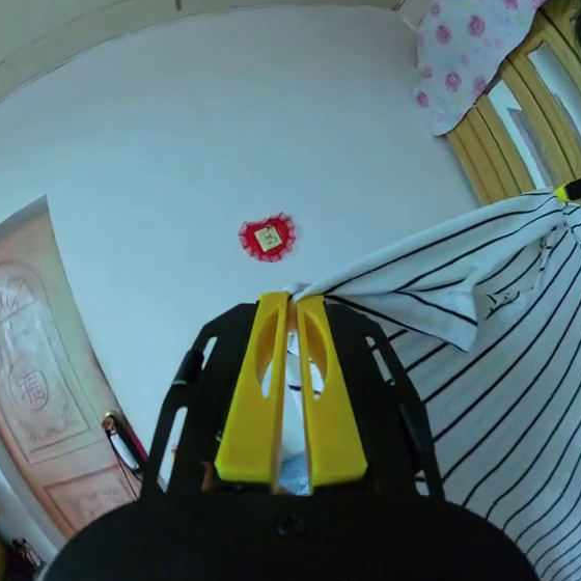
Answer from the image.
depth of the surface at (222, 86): 1.48 metres
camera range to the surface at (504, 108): 1.18 metres
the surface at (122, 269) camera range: 1.35 metres
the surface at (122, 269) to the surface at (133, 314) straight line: 0.24 metres
